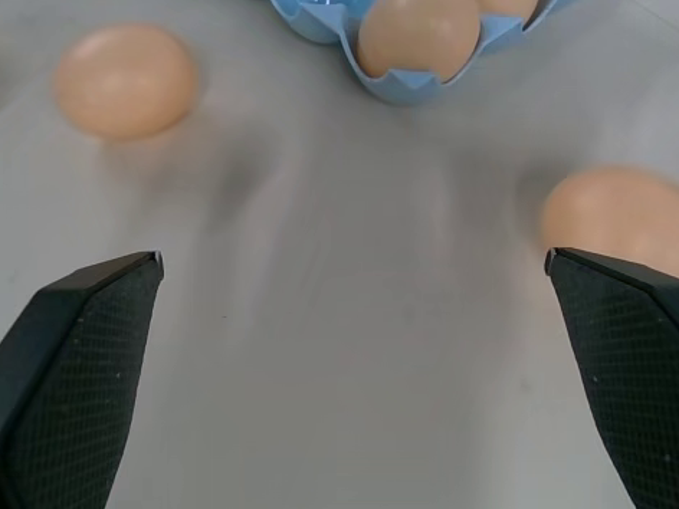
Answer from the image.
distant one of the point at (35, 311), the point at (463, 236) ... point at (463, 236)
nearer item, the point at (146, 317) vs the point at (450, 327) ... point at (146, 317)
the point at (554, 197) camera distance (inches) ... 7
dist the point at (146, 317) to the point at (35, 311) (inches) ... 1
the point at (181, 112) z-depth (inches) ... 8
estimated depth of the point at (184, 248) (inches) ... 7
